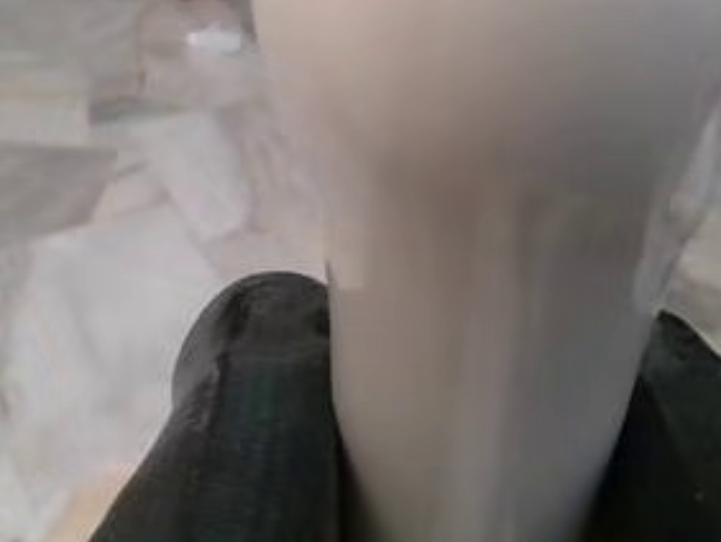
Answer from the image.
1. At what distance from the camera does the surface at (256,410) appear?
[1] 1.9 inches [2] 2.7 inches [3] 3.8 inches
2
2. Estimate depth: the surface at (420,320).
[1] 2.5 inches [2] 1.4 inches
1
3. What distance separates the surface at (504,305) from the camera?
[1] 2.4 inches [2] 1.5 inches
1
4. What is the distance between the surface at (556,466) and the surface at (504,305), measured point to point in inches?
0.6 inches
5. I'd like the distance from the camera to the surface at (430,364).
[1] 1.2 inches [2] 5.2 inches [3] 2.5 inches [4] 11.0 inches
3
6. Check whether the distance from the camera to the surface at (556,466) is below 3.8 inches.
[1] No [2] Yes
2
